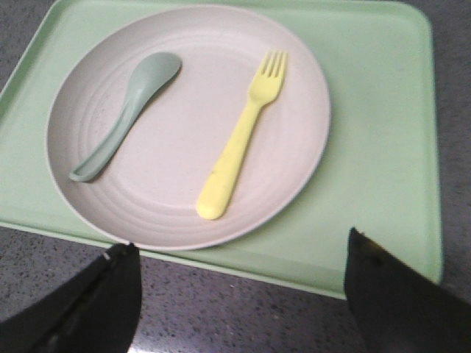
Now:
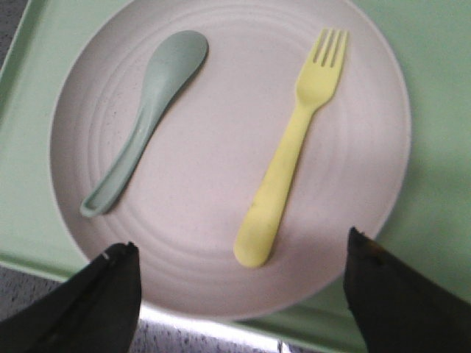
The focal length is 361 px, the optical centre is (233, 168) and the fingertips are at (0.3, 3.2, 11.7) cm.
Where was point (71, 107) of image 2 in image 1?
[68, 101]
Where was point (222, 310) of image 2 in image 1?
[181, 244]
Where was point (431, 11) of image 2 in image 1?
[351, 43]
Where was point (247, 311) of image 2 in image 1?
[202, 243]
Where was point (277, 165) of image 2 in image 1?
[232, 144]
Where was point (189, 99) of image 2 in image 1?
[164, 100]
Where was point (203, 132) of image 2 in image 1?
[174, 123]
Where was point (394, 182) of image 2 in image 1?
[318, 155]
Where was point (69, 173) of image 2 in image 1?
[62, 149]
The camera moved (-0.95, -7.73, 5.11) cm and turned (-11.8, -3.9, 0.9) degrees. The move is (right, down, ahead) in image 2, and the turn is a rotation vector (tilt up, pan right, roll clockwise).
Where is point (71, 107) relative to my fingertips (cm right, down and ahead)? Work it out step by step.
In image 1: (68, 101)
Lens distortion: small
Corrected for the turn = (68, 101) rotated by (11.8, 3.9, -0.9) degrees = (86, 26)
Disparity in y = 26 − 107 = -81 px
Pixels from centre = 26 − 168 = -142 px
Depth = (focal length × move down − pixels from centre × move ahead) ÷ disparity = (361 × (-7.73) − (-142) × 5.11) ÷ (-81) = (-2790.53 − (-725.62)) ÷ (-81) = -2064.91 ÷ (-81) = 25.5 cm
Right of the camera ≈ -11.2 cm
Down from the camera ≈ -4.2 cm
Offset = (right, down, depth) − fingertips = (-11.2, -4.2, 25.5) − (0.3, 3.2, 11.7) = (-11.5, -7.4, 13.8) cm
Between the fingers? no
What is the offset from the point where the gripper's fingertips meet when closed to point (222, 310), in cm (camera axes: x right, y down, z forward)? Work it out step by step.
In image 1: (181, 244)
Lens distortion: small
Corrected for the turn = (181, 244) rotated by (11.8, 3.9, -0.9) degrees = (207, 169)
Disparity in y = 169 − 310 = -141 px
Pixels from centre = 169 − 168 = 1 px
Depth = (focal length × move down − pixels from centre × move ahead) ÷ disparity = (361 × (-7.73) − 1 × 5.11) ÷ (-141) = (-2790.53 − 5.11) ÷ (-141) = -2795.64 ÷ (-141) = 19.8 cm
Right of the camera = (x − centre x) × depth ÷ focal length = (222 − 233) × 19.8 ÷ 361 = -0.6 cm
Down from the camera = (y − centre y) × depth ÷ focal length = (310 − 168) × 19.8 ÷ 361 = 7.8 cm
Offset = (right, down, depth) − fingertips = (-0.6, 7.8, 19.8) − (0.3, 3.2, 11.7) = (-0.9, 4.6, 8.1) cm
Between the fingers? no
